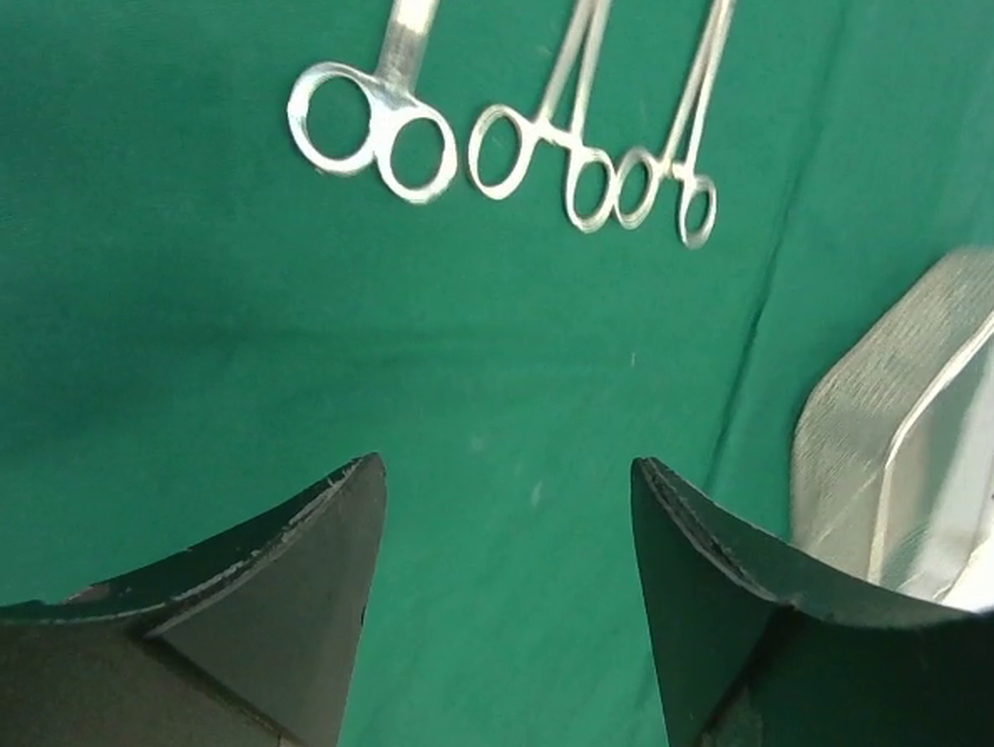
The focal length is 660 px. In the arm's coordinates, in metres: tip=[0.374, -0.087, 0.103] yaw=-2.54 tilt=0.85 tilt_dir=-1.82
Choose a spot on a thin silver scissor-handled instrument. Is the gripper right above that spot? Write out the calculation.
Thin silver scissor-handled instrument: pixel (693, 104)
Spot straight below the gripper: (349, 373)
Offset right in the picture: about 0.161 m
Offset up in the picture: about 0.084 m
Picture right, in the arm's axes = (cos(yaw), sin(yaw)) = (cos(-2.54), sin(-2.54)) = (-0.824, -0.566)
Picture up, in the arm's axes = (-sin(yaw), cos(yaw)) = (0.566, -0.824)
Move = offset right * picture right + offset up * picture up = 0.161 * (-0.824, -0.566) + 0.084 * (0.566, -0.824) = (-0.085, -0.160) m
Goal = tip + move = (0.374, -0.087) + (-0.085, -0.160) = (0.289, -0.247) m
Distance to move = sqrt((-0.085)^2 + (-0.160)^2) = 0.181 m
Lined up (within 0.02 m)? 0.181 >= 0.02, so no
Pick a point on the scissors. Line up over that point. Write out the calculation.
Scissors: pixel (389, 87)
Spot straight below the gripper: (349, 373)
Offset right in the picture: about 0.019 m
Offset up in the picture: about 0.084 m
Picture right, in the arm's axes = (cos(yaw), sin(yaw)) = (cos(-2.54), sin(-2.54)) = (-0.824, -0.566)
Picture up, in the arm's axes = (-sin(yaw), cos(yaw)) = (0.566, -0.824)
Move = offset right * picture right + offset up * picture up = 0.019 * (-0.824, -0.566) + 0.084 * (0.566, -0.824) = (0.032, -0.080) m
Goal = tip + move = (0.374, -0.087) + (0.032, -0.080) = (0.406, -0.167) m
Distance to move = sqrt(0.032^2 + (-0.080)^2) = 0.086 m
Lined up to begin with (within 0.02 m)? 0.086 >= 0.02, so no
